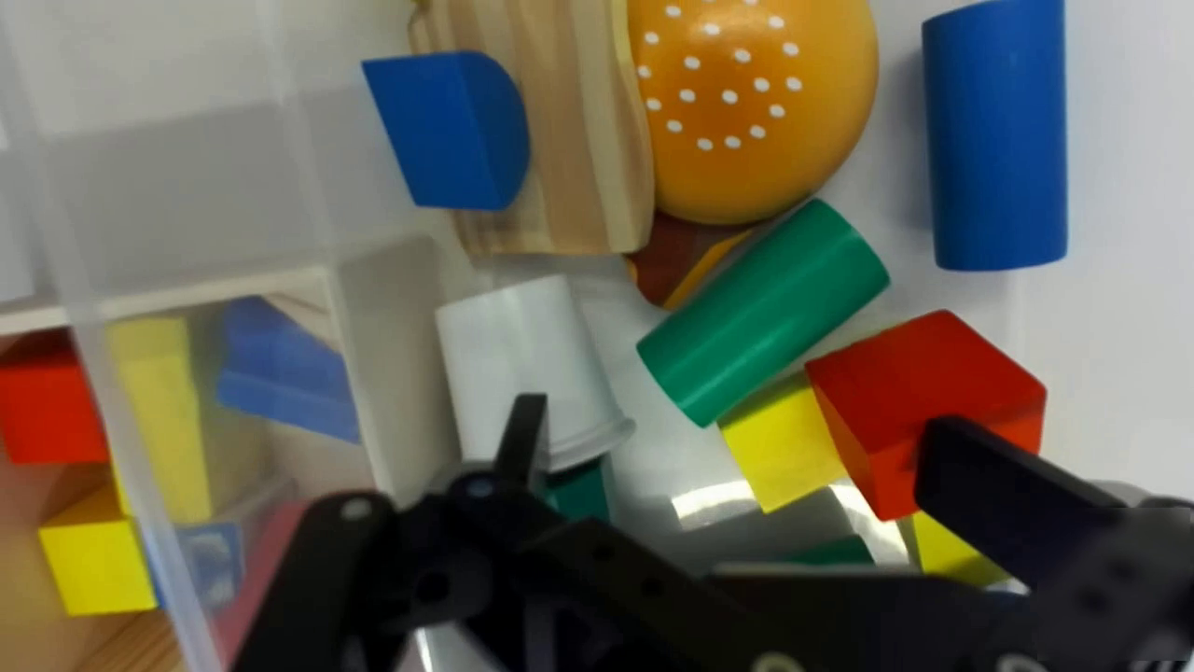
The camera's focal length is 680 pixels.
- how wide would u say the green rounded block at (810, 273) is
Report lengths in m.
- 0.03 m
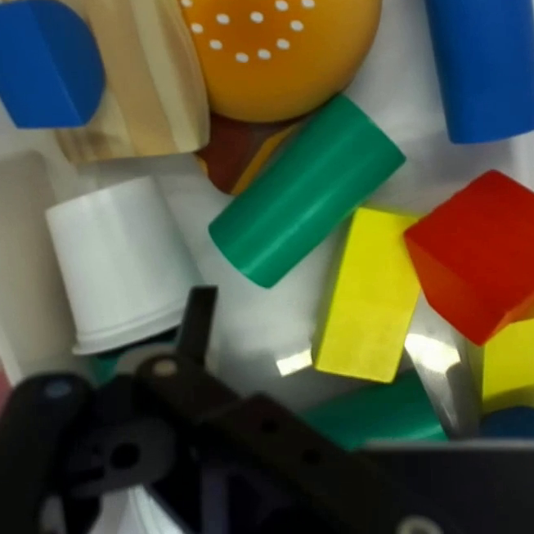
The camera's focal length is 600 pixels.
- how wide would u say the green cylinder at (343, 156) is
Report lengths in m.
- 0.03 m
